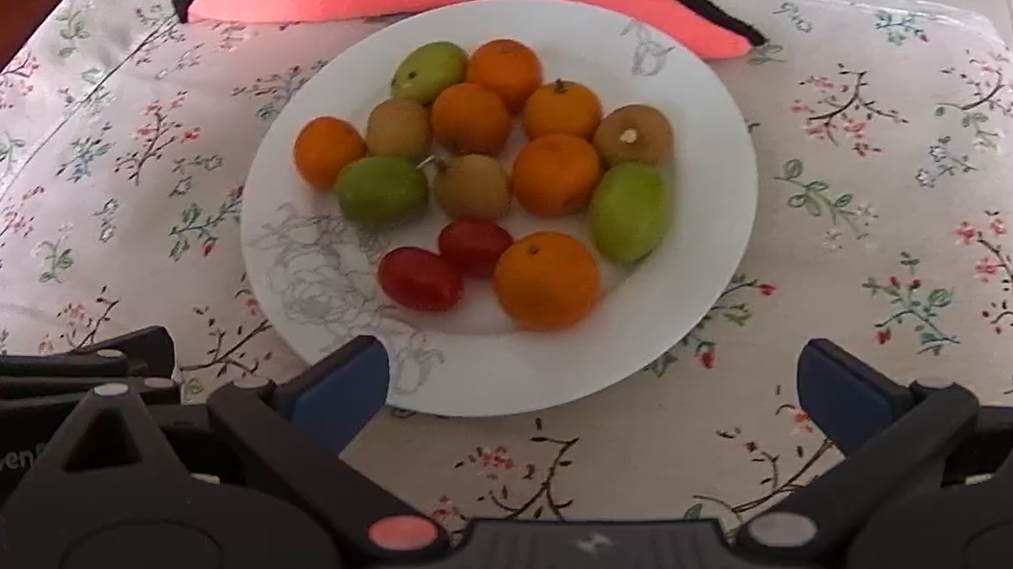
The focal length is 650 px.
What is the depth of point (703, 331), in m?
0.218
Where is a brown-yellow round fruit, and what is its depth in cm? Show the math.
Pixel: (472, 182)
Edges: (432, 187), (509, 187)
Size in pixels = 509 - 432 = 77 px
Real size ~ 2.8 cm
Distance = focal length * real size / size in pixels = 650 * 2.8 / 77 = 23.6 cm
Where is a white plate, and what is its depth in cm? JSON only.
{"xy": [463, 361], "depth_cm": 19.8}
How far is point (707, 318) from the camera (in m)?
0.221
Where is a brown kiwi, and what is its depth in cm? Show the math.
Pixel: (636, 131)
Edges: (593, 136), (672, 133)
Size in pixels = sqrt((672 - 593)**2 + (136 - 133)**2) = 79 px
Real size ~ 2.9 cm
Distance = focal length * real size / size in pixels = 650 * 2.9 / 79 = 23.9 cm
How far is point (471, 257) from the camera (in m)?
0.213
